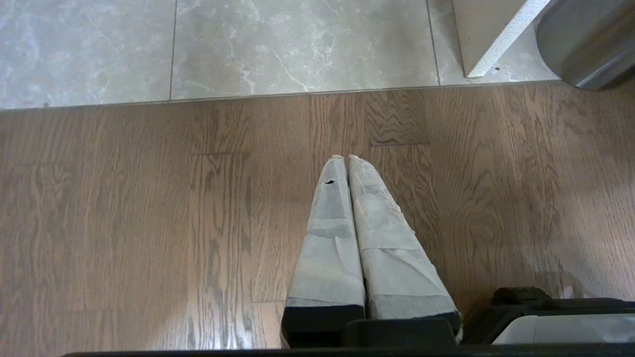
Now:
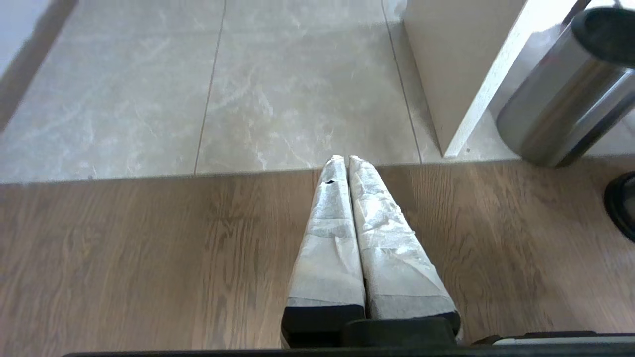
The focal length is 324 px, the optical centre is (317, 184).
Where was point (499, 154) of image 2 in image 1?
[534, 75]
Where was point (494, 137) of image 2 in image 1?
[532, 52]
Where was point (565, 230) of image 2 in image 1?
[596, 167]
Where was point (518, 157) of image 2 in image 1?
[556, 78]
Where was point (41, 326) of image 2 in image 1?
[27, 272]
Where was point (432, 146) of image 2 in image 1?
[454, 63]
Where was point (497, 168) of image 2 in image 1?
[529, 92]
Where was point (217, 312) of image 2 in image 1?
[209, 257]
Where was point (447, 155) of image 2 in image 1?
[472, 76]
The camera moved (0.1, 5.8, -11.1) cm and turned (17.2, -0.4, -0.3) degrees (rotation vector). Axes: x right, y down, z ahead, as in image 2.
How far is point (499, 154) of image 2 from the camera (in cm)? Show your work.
Match in image 1: (534, 75)
Lens distortion: small
Without the rotation = (534, 75) rotated by (-17.2, 0.4, 0.3) degrees = (526, 177)
Parallax in x = 526 − 499 = 27 px
Pixels from centre = 526 − 317 = 209 px
Depth = (focal length × move right − pixels from centre × move ahead) / parallax = (324 × 0.1 − 209 × (-11.1)) / 27 = (32.4 − (-2319.9)) / 27 = 2352.3 / 27 = 87.1 cm
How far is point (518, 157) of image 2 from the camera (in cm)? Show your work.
Match in image 1: (556, 78)
Lens distortion: small
Without the rotation = (556, 78) rotated by (-17.2, 0.4, 0.3) degrees = (548, 180)
Parallax in x = 548 − 518 = 30 px
Pixels from centre = 548 − 317 = 231 px
Depth = (focal length × move right − pixels from centre × move ahead) / parallax = (324 × 0.1 − 231 × (-11.1)) / 30 = (32.4 − (-2564.1)) / 30 = 2596.5 / 30 = 86.5 cm
